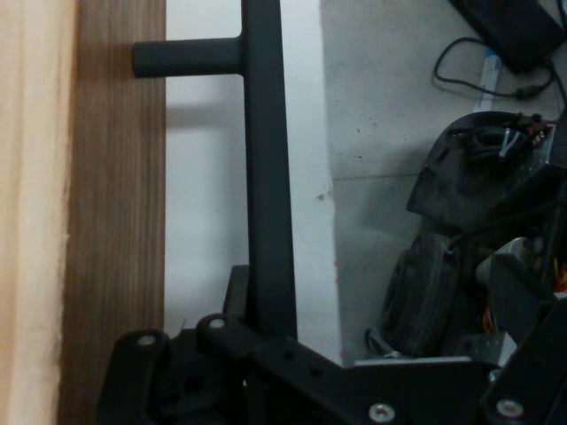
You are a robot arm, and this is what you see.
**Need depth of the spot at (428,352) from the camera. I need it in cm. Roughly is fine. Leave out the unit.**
62

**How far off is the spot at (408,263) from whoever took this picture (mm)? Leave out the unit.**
661

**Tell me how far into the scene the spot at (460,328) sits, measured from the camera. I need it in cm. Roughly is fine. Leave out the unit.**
62

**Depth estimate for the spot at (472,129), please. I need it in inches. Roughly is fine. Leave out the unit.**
26

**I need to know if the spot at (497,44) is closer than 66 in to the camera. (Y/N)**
Y

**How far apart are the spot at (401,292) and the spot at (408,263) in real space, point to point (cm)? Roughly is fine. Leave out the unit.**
4

